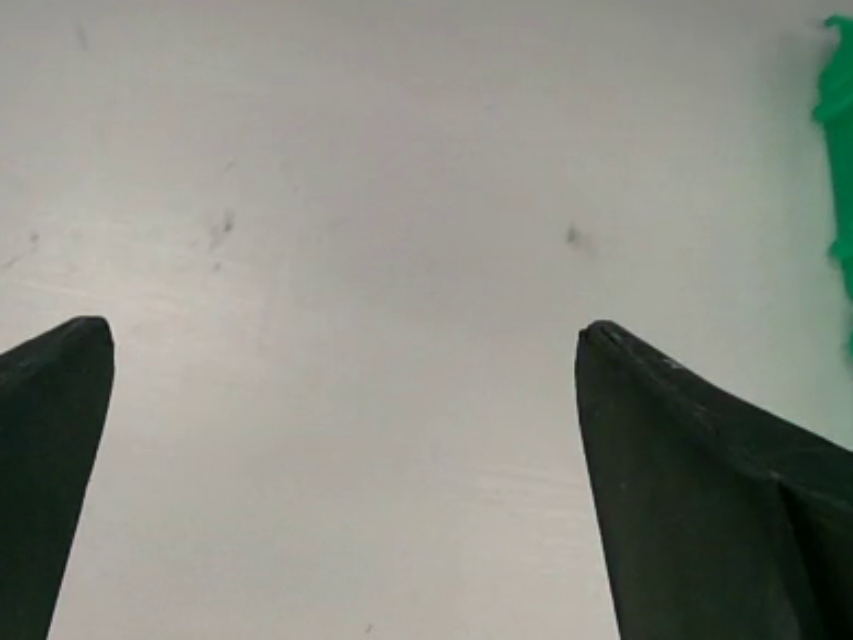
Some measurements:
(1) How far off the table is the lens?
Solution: about 43.1 cm
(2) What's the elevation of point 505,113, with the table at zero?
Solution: about 0.0 cm
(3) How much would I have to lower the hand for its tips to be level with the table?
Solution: about 28.5 cm
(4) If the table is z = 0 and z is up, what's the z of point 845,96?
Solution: about 3.5 cm
